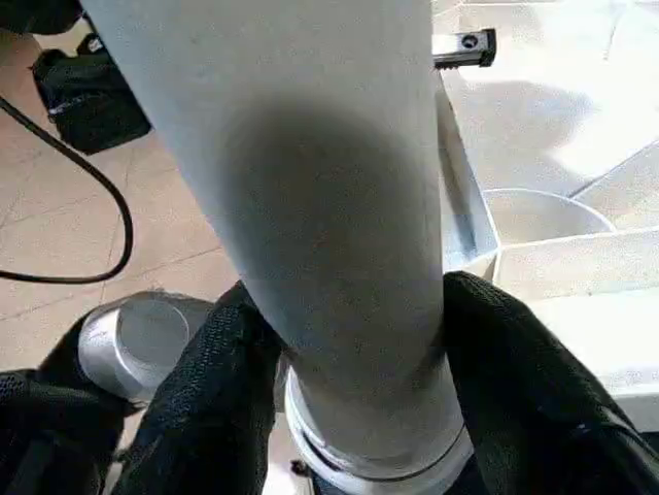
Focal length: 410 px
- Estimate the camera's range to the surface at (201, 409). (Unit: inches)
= 2.6
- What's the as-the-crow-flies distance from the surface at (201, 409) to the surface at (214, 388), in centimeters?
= 0.4
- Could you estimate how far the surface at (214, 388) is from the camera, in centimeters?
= 6.9
